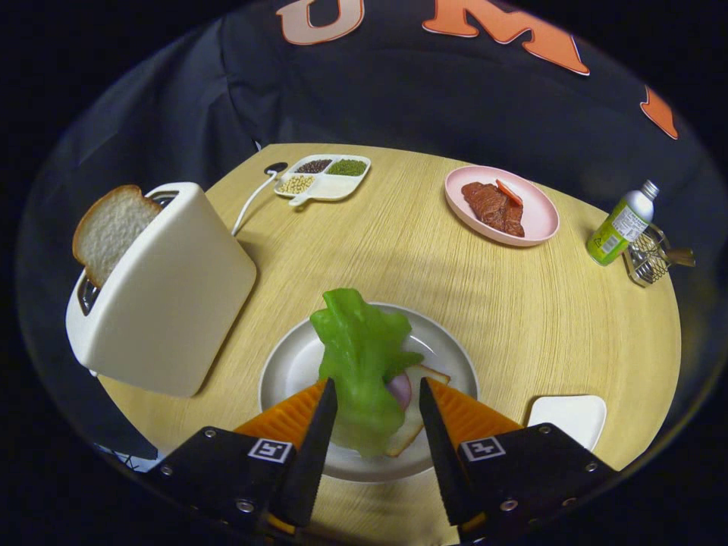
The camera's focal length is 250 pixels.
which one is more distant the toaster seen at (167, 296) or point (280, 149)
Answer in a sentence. It would be point (280, 149).
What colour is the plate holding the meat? Pink
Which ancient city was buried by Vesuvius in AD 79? Pompeii was buried by the eruption of Vesuvius in AD 79.
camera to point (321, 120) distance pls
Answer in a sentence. The camera is 640 mm from point (321, 120).
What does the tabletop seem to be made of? Pale wood
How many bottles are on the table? Just one
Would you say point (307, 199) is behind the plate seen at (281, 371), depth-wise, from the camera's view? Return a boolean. True
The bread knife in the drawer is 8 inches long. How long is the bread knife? The bread knife is 8 inches long.
